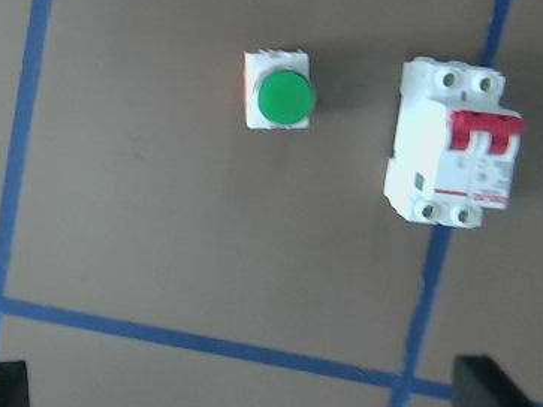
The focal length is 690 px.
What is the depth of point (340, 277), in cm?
40.2
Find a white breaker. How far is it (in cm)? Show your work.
Pixel: (456, 141)
Endpoints: (443, 223), (469, 66)
Size in the image = √((469 - 443)² + (223 - 66)²) = 159 px
Actual size ≈ 8.3 cm
Depth = focal length · actual size / size in the image = 690 · 8.3 / 159 = 36.0 cm
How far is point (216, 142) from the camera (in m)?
0.39
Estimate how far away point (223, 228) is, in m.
0.40
